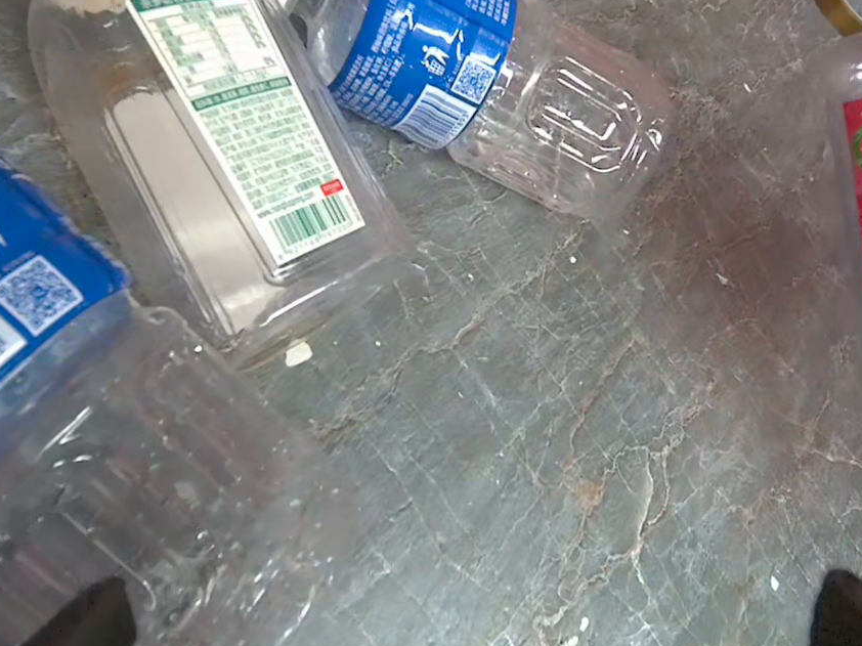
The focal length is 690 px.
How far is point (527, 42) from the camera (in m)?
0.23
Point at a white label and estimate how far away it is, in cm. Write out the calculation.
Position in the image: (203, 23)
Edge pixels: (198, 131), (291, 79)
Span in the image = √((291 - 198)² + (131 - 79)²) = 107 px
True span ≈ 2.8 cm
Depth = focal length · true span / span in the image = 690 · 2.8 / 107 = 18.1 cm
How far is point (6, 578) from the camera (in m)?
0.12
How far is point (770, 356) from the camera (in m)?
0.34
